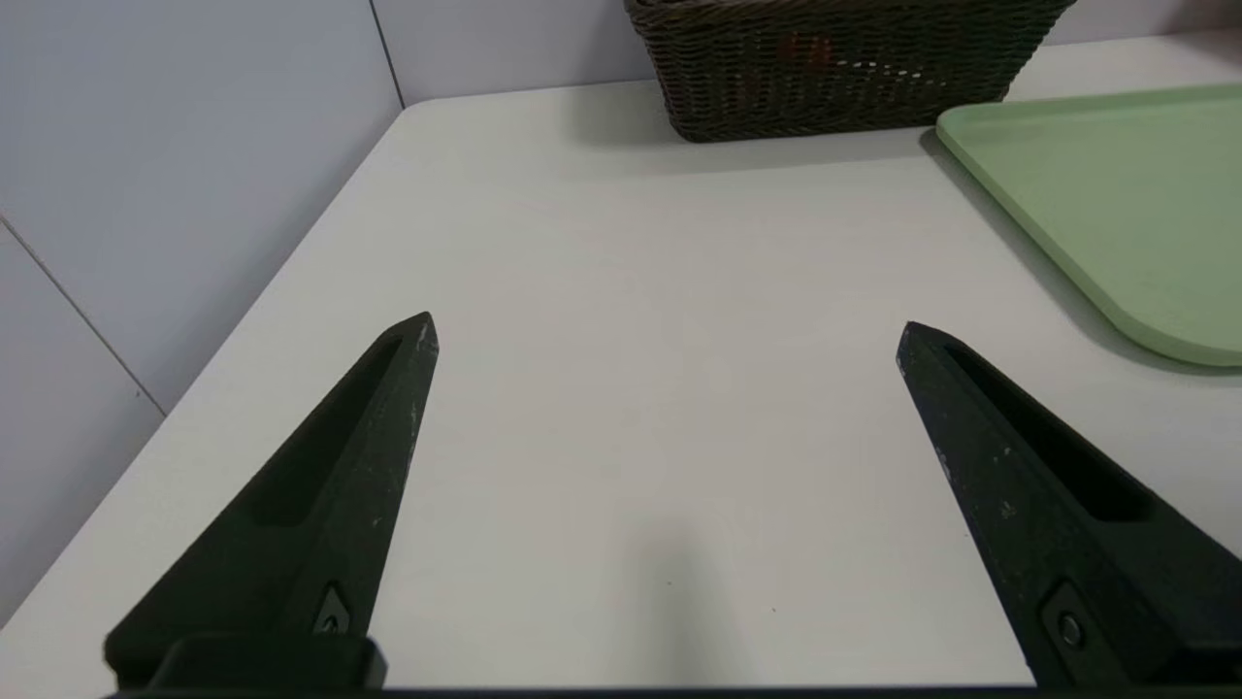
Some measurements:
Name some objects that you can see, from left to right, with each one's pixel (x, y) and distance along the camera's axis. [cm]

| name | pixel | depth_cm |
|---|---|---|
| dark brown wicker basket | [726, 69] | 40.6 |
| green tray | [1136, 198] | 34.4 |

